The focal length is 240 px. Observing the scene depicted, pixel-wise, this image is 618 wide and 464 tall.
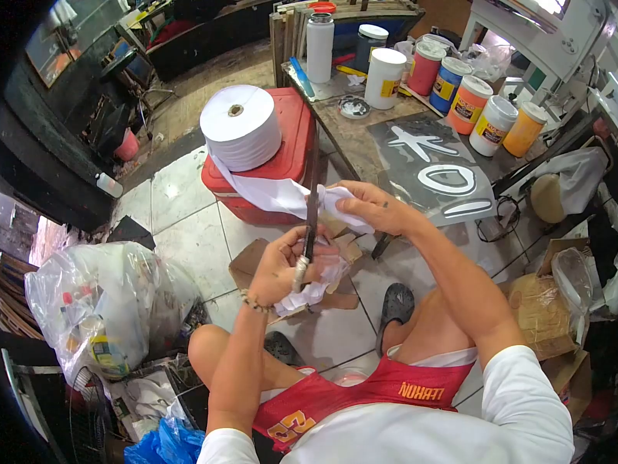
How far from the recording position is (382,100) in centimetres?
57.3

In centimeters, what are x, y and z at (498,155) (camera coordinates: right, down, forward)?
(53.2, -22.3, 49.2)

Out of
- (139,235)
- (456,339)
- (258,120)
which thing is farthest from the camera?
(139,235)

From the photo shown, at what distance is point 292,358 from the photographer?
70.9 cm

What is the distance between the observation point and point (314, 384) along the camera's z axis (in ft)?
1.517

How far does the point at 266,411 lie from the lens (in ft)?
1.220

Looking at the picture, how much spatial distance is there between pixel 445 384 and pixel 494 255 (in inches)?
26.76

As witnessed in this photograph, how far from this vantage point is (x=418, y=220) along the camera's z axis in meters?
0.305

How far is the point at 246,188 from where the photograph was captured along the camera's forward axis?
23.36 inches

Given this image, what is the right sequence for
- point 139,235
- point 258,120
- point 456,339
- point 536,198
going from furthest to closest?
point 139,235 > point 536,198 > point 258,120 > point 456,339

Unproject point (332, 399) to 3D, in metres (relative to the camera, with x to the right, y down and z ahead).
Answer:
(0.040, 0.364, 0.424)

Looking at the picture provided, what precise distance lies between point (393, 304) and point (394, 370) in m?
0.324

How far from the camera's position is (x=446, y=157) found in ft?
1.745

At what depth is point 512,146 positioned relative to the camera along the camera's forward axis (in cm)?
47.0

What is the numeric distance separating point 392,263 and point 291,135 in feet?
1.836

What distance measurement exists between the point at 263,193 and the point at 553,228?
120.8cm

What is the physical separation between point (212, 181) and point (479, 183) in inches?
29.31

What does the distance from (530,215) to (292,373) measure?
1.220 metres

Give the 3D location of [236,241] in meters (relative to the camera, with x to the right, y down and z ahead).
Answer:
(-0.291, 0.039, 0.917)

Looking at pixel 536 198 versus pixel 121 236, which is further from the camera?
pixel 121 236

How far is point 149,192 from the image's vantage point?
1070 mm

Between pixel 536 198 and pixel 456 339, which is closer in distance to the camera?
pixel 456 339
